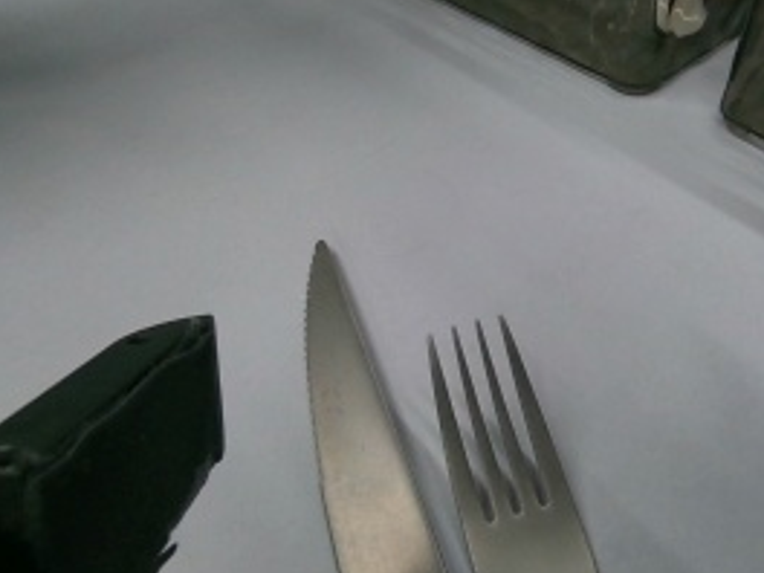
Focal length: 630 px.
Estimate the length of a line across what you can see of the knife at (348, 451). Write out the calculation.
Real span ≈ 1.8 cm
Edge pixels: (319, 462), (396, 436)
Span in the image = √((396 − 319)² + (462 − 436)²) = 81 px
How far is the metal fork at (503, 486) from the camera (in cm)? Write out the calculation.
Real span ≈ 2.2 cm
Edge pixels: (459, 501), (558, 468)
Span in the image = √((558 − 459)² + (501 − 468)²) = 104 px
Distance = focal length × real span / span in the image = 630 × 2.2 / 104 = 13.3 cm
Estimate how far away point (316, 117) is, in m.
0.226
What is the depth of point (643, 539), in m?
0.125
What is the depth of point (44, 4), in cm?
30.9
